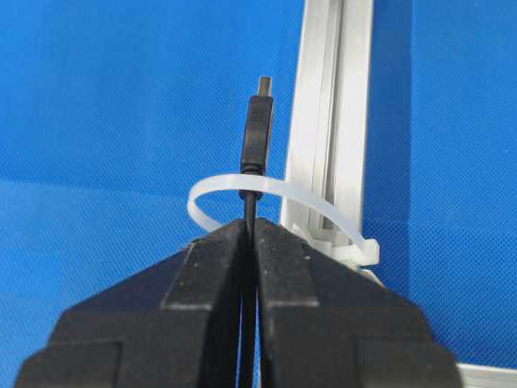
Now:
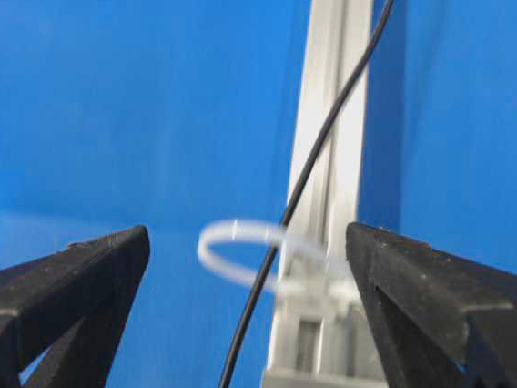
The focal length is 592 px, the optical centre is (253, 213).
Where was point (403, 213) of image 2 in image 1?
[412, 175]
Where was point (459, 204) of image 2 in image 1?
[472, 165]
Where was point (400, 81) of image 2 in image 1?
[406, 35]
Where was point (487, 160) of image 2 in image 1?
[502, 119]
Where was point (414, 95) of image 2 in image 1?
[422, 50]
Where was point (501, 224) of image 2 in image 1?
out of view
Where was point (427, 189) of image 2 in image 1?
[437, 150]
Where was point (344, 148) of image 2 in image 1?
[348, 103]
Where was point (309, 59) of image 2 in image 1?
[308, 8]
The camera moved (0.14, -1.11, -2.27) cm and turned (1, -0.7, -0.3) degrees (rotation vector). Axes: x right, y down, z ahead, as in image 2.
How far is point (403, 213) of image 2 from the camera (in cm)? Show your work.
Match in image 1: (412, 175)
Lens distortion: small
Corrected for the turn = (412, 175) rotated by (-1, 0.7, 0.3) degrees = (420, 186)
Shift in y = 186 − 213 = -27 px
Pixels from centre = 186 − 213 = -27 px
Depth = (focal length × move down − pixels from centre × move ahead) ÷ shift = (592 × (-1.11) − (-27) × (-2.27)) ÷ (-27) = (-657.12 − 61.29) ÷ (-27) = -718.41 ÷ (-27) = 26.6 cm
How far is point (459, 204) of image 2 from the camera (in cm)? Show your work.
Match in image 1: (472, 165)
Lens distortion: small
Corrected for the turn = (472, 165) rotated by (-1, 0.7, 0.3) degrees = (480, 176)
Shift in y = 176 − 204 = -28 px
Pixels from centre = 176 − 213 = -37 px
Depth = (focal length × move down − pixels from centre × move ahead) ÷ shift = (592 × (-1.11) − (-37) × (-2.27)) ÷ (-28) = (-657.12 − 83.99) ÷ (-28) = -741.11 ÷ (-28) = 26.5 cm
